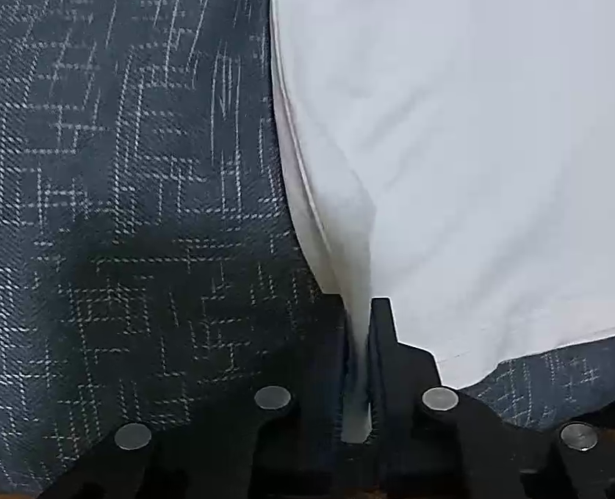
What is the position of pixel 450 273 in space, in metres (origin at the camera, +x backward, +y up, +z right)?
(-0.151, -0.009, 0.050)

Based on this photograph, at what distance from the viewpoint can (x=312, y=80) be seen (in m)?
0.139

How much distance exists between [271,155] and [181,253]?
40mm

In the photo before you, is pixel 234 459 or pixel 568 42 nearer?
pixel 234 459

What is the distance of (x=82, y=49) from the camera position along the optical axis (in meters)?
0.116

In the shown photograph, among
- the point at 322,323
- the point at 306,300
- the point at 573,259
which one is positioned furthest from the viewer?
the point at 573,259

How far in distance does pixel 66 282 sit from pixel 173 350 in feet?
0.117

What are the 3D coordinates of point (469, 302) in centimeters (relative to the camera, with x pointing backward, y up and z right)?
(-15.4, -2.0, 5.8)

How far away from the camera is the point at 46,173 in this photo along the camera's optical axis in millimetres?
112

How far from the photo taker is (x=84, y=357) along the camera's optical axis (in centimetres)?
11.3

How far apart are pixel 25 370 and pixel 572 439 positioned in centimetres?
13.4

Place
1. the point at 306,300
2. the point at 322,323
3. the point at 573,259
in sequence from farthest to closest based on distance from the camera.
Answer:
the point at 573,259 > the point at 306,300 > the point at 322,323

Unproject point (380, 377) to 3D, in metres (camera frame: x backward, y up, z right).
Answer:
(-0.094, -0.028, 0.015)

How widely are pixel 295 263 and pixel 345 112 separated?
0.174ft

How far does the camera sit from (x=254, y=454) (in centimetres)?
7.1

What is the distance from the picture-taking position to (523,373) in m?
0.158

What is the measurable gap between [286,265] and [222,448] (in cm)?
6.9

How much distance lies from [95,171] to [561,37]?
0.220 metres

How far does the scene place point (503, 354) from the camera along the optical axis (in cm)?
15.6

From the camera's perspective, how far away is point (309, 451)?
0.074 m

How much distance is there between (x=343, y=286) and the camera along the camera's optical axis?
135 millimetres

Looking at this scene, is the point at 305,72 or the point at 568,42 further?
the point at 568,42

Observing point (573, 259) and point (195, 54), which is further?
point (573, 259)
